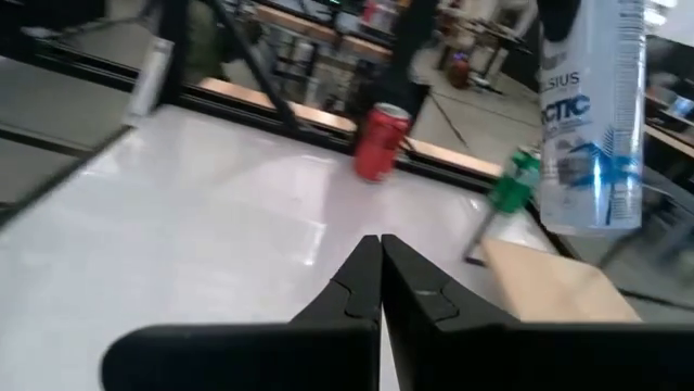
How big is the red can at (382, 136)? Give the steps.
Physical size ≈ 13.2 cm
Edge pixels: (366, 179), (394, 105)
Apparent size = √((394 - 366)² + (179 - 105)²) = 79 px
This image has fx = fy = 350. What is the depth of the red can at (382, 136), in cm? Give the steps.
Distance = focal length · physical size / apparent size = 350 · 13.2 / 79 = 58.5 cm
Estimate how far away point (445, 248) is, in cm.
51.7
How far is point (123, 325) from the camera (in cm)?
28.4
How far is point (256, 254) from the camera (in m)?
0.393
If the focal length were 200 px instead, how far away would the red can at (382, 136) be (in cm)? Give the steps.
Distance = focal length · physical size / apparent size = 200 · 13.2 / 79 = 33.4 cm
